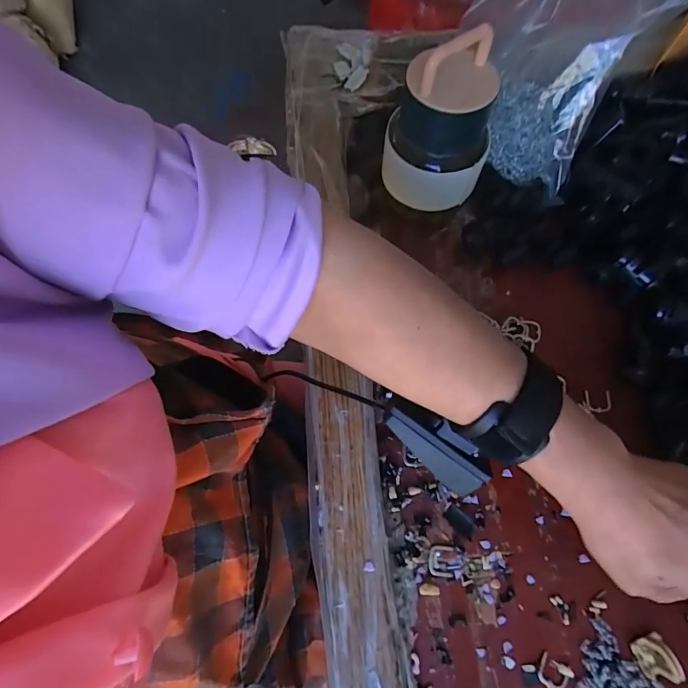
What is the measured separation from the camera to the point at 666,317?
30.1 centimetres

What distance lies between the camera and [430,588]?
0.278m

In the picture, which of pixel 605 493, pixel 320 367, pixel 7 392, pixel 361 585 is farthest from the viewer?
pixel 320 367

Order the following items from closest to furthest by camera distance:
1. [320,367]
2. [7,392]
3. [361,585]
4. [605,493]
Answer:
[7,392], [605,493], [361,585], [320,367]

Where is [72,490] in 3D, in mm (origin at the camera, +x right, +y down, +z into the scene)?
(-79, 43, 122)

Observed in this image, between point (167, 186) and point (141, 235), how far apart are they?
18 millimetres

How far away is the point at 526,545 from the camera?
290 mm

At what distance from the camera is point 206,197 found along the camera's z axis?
0.144 metres

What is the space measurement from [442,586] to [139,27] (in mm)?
354

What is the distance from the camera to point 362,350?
0.192 metres

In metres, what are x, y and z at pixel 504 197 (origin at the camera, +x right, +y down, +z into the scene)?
(0.130, -0.119, 0.340)

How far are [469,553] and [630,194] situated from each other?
0.291 m

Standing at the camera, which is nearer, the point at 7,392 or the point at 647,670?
the point at 7,392

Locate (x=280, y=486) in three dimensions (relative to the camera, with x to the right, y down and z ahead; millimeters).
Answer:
(-56, 125, 367)

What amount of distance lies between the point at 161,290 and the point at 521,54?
0.348 meters

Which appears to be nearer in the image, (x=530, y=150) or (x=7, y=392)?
(x=7, y=392)

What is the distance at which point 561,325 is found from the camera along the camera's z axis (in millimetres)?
338

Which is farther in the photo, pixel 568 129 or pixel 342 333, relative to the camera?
pixel 568 129

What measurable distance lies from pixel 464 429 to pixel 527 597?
159 mm

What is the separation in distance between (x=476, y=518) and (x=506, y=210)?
239 millimetres

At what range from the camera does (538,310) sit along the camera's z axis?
0.343m

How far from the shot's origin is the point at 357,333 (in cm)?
18.4

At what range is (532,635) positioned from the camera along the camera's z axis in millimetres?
273
